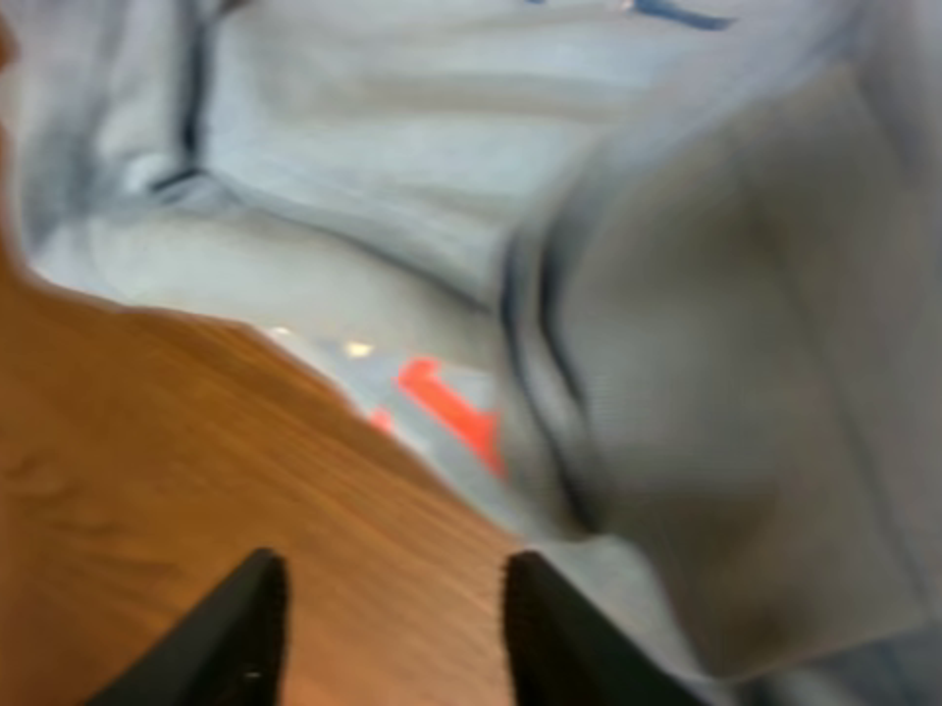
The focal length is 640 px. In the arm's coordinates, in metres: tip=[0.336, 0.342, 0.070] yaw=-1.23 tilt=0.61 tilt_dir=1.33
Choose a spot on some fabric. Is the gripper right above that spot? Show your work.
Fabric: pixel (501, 242)
Where the gripper would land: (548, 458)
Gap right in the picture ≈ 0.001 m
Gap up in the picture ≈ 0.053 m
Picture right, in the arm's axes = (cos(yaw), sin(yaw)) = (cos(-1.23), sin(-1.23)) = (0.334, -0.942)
Picture up, in the arm's axes = (-sin(yaw), cos(yaw)) = (0.942, 0.334)
Move = gap right × picture right + gap up × picture up = 0.001 × (0.334, -0.942) + 0.053 × (0.942, 0.334) = (0.050, 0.017) m
Goal = tip + move = (0.336, 0.342) + (0.050, 0.017) = (0.386, 0.359) m
Distance to move = √(0.050² + 0.017²) = 0.053 m
Lined up (within 0.02 m)? 0.053 ≥ 0.02, so no
